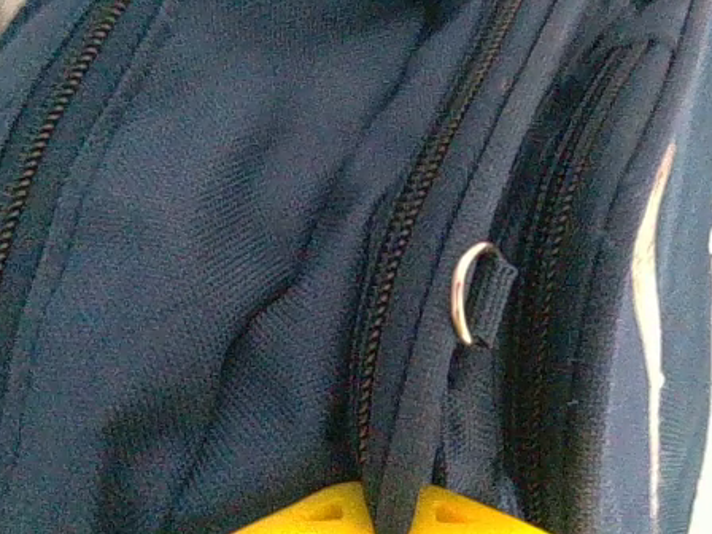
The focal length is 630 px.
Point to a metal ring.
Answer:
(474,291)

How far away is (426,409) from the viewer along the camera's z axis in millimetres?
73

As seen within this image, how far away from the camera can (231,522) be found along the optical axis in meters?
0.083

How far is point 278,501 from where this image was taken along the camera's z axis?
83mm

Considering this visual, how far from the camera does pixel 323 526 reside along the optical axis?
74 millimetres
